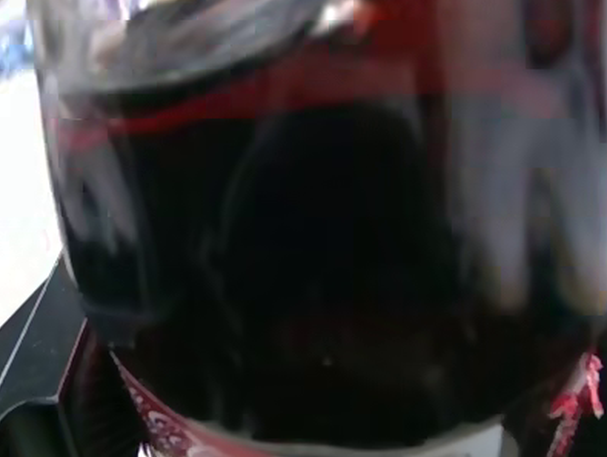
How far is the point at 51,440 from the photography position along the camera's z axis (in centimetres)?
5.9

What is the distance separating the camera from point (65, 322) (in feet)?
0.213

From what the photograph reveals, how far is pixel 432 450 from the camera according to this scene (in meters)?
0.057

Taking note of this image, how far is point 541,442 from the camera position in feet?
0.213

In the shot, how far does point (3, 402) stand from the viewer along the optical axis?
2.25 inches

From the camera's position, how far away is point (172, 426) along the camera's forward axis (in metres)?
0.060

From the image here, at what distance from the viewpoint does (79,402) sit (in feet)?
0.197

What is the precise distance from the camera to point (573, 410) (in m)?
0.067

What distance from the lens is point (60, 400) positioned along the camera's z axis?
5.8 centimetres
